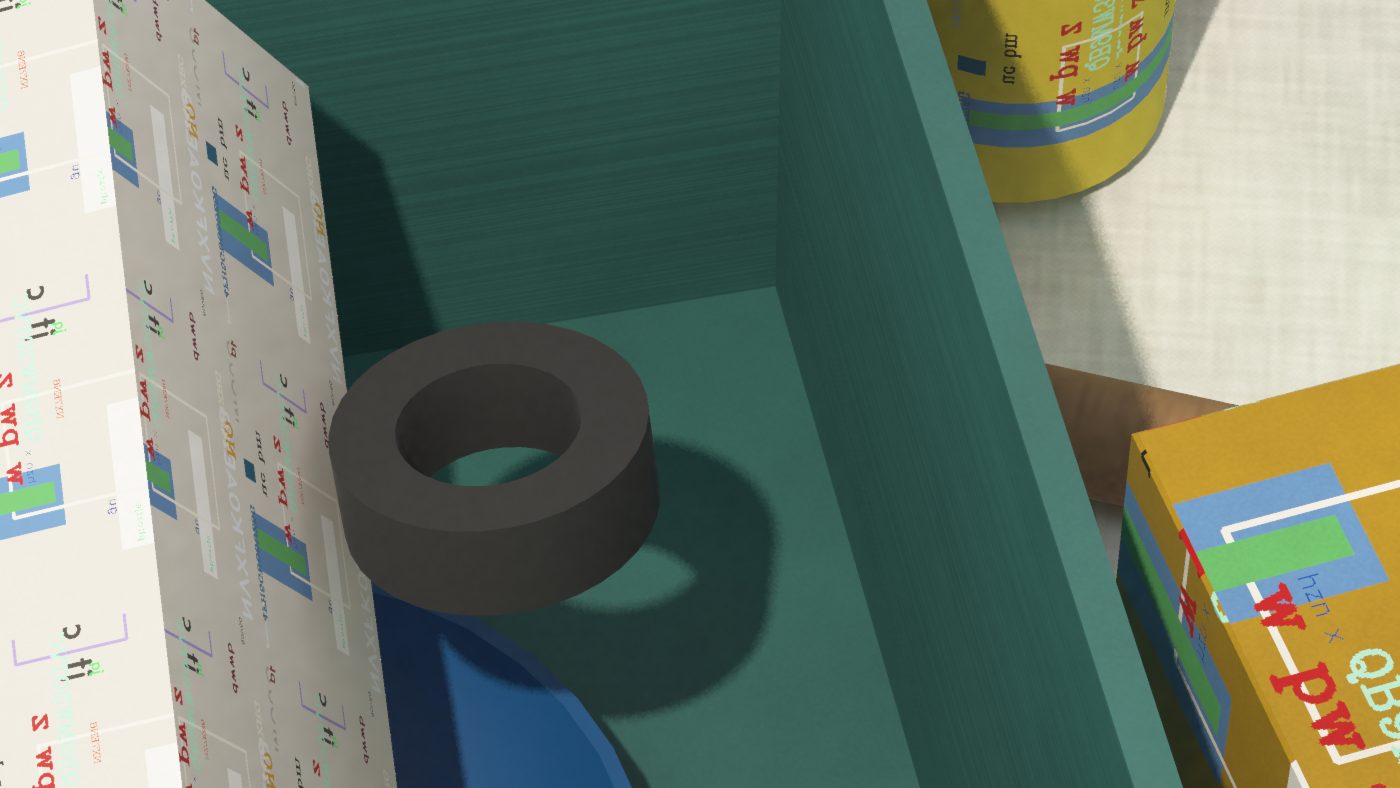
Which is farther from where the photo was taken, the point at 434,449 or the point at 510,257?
the point at 510,257

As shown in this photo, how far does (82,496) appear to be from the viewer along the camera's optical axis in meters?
0.831

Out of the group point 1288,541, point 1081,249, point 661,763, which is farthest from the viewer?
point 1081,249

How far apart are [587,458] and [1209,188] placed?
0.259m

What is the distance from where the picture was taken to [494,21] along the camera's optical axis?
3.309 feet

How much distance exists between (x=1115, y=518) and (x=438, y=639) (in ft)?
0.481

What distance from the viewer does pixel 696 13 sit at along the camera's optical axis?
1.019 m

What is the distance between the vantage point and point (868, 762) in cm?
101.5

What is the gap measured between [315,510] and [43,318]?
0.254ft

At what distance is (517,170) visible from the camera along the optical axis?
3.424ft

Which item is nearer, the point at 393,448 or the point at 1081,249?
the point at 393,448

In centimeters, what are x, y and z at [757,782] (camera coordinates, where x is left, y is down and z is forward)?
(-1.1, 7.4, 101.2)

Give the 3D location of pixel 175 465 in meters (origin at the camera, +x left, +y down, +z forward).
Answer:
(0.083, 0.011, 0.841)

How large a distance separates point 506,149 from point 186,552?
218mm

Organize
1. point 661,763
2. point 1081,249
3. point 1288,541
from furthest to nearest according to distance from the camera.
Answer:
1. point 1081,249
2. point 661,763
3. point 1288,541

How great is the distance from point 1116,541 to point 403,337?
15.1 cm

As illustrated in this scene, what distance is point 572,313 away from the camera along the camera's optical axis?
3.549 feet

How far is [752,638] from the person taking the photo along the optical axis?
103.3 cm

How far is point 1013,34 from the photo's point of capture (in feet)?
3.473

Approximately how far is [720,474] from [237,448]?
0.205 meters

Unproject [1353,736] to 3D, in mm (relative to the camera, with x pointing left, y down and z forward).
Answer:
(-104, 55, 842)

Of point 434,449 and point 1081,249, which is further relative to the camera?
point 1081,249

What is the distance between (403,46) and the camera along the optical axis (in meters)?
1.009
